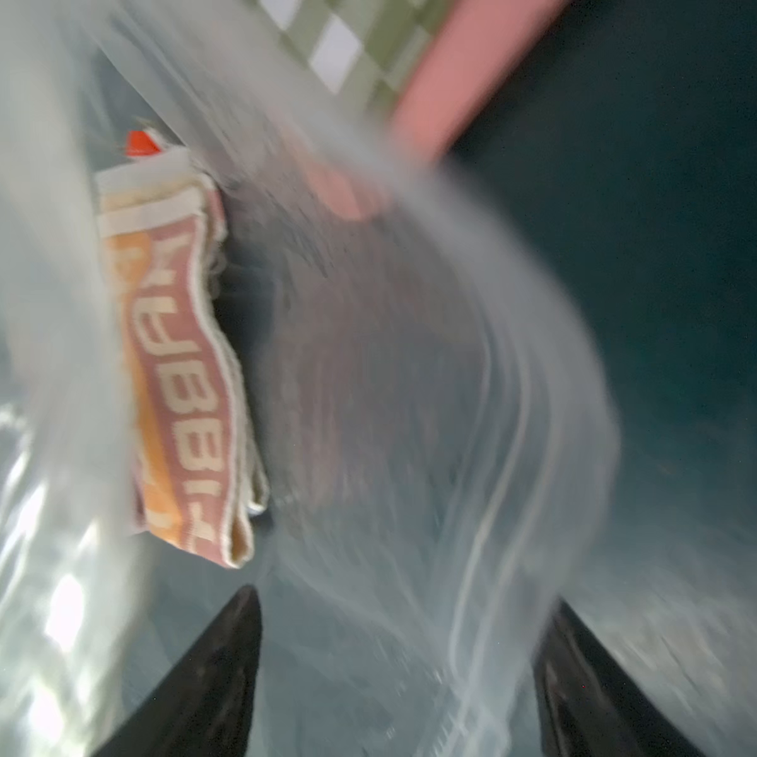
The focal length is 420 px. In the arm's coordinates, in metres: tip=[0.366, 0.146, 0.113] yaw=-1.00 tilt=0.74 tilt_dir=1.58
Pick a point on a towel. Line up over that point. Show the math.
Towel: pixel (188, 393)
Going straight down, the gripper lands at: (526, 490)
Error right in the image ≈ -0.200 m
Error up in the image ≈ 0.024 m
Image right, in the arm's axes = (cos(yaw), sin(yaw)) = (cos(-1.00), sin(-1.00)) = (0.540, -0.841)
Image up, in the arm's axes = (-sin(yaw), cos(yaw)) = (0.841, 0.540)
Move = error right × image right + error up × image up = -0.200 × (0.540, -0.841) + 0.024 × (0.841, 0.540) = (-0.088, 0.181) m
Goal = tip + move = (0.366, 0.146) + (-0.088, 0.181) = (0.278, 0.327) m
Distance to move = √((-0.088)² + 0.181²) = 0.201 m
Lined up before moving (within 0.02 m)? 0.201 ≥ 0.02, so no
